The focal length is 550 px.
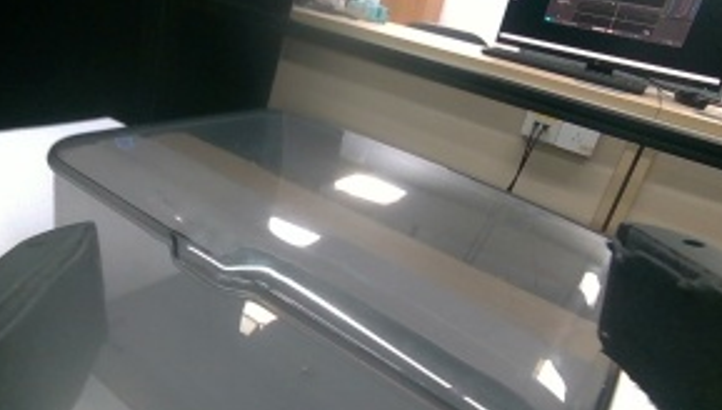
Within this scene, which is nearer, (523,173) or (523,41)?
(523,173)

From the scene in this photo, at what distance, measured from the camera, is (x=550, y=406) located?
0.488 feet

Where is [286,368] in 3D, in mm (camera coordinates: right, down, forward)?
(-24, 52, 172)

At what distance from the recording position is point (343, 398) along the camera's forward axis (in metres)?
0.162

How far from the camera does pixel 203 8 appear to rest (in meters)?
1.369

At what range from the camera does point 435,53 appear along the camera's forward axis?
1443mm

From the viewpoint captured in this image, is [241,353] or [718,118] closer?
[241,353]

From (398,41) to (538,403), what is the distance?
4.611ft

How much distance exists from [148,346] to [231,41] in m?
1.269

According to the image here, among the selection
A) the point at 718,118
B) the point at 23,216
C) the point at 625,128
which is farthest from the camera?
the point at 718,118

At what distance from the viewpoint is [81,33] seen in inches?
50.28

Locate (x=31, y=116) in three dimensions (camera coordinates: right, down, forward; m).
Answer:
(-0.800, -0.216, 1.237)

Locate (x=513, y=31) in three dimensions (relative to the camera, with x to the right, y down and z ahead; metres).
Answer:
(0.459, -0.529, 1.709)

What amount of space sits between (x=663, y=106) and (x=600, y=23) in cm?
38.1

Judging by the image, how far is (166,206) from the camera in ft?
0.655

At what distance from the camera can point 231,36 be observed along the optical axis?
1356 millimetres

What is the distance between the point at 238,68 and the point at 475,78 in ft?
2.028

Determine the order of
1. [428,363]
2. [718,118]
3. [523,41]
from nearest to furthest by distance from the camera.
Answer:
[428,363] → [718,118] → [523,41]

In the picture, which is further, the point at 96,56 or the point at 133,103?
the point at 133,103

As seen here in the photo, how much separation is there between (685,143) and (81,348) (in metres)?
1.057

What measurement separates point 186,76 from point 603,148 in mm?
1081

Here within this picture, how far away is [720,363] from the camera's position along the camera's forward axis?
76mm

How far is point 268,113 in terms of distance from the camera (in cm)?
34.3
